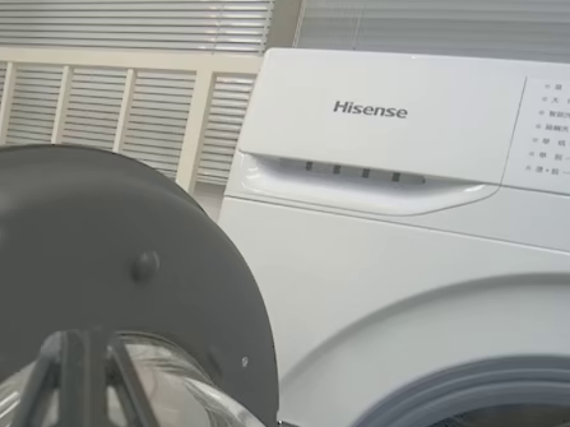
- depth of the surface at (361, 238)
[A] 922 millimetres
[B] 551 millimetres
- B
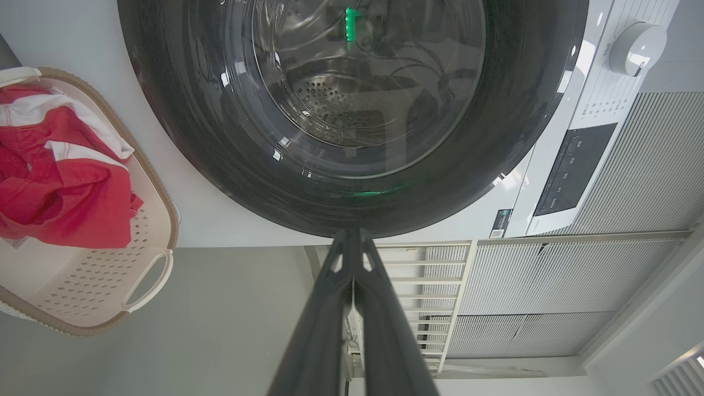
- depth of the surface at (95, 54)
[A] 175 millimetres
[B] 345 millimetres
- B
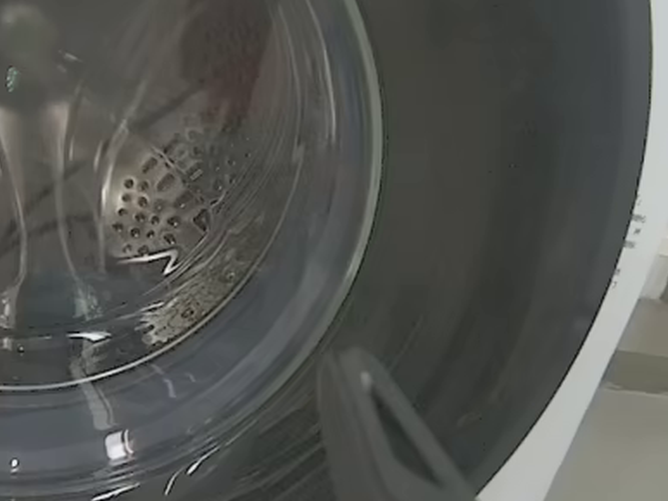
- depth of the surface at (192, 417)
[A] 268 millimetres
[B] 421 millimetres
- B
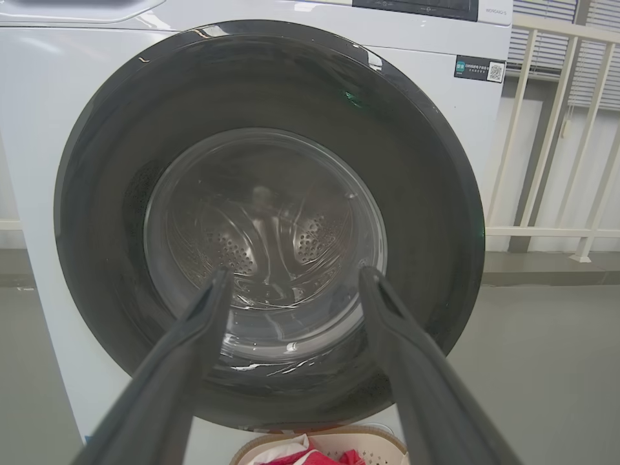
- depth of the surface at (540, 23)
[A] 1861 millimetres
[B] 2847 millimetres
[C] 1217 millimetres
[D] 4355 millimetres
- C
